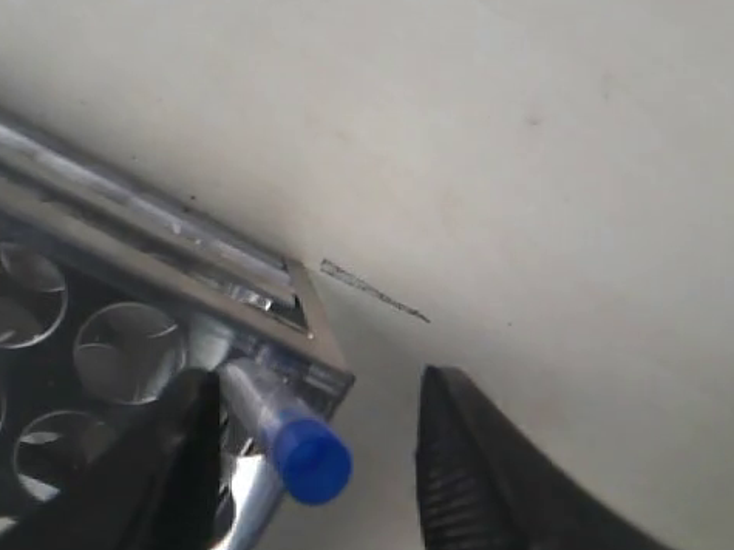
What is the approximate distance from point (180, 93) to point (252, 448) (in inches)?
4.59

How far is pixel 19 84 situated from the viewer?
0.218 metres

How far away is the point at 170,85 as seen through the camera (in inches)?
8.87

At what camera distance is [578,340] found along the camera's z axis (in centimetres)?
27.2

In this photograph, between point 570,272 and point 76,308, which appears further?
point 570,272

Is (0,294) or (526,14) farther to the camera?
(526,14)

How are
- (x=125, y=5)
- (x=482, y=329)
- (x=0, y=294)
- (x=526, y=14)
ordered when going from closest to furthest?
(x=0, y=294) < (x=125, y=5) < (x=526, y=14) < (x=482, y=329)

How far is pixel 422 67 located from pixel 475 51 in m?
0.018

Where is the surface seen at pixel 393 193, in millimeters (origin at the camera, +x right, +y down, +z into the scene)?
(9, -26, 247)

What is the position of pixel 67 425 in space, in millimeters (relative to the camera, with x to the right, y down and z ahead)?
(-61, 31, 156)

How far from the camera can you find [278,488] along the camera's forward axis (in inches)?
6.53

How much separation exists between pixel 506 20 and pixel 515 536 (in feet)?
0.644

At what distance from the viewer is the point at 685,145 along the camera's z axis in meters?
0.261

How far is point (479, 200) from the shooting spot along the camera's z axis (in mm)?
253

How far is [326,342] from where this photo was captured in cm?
17.4

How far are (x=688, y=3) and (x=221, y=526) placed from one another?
0.212 meters

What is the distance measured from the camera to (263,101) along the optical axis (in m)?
0.232

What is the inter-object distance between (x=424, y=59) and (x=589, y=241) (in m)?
0.084

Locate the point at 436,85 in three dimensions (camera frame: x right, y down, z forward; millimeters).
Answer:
(22, -60, 241)

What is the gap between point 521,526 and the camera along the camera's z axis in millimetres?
78

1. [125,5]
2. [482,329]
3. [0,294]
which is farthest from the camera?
[482,329]

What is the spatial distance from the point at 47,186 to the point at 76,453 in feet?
0.188
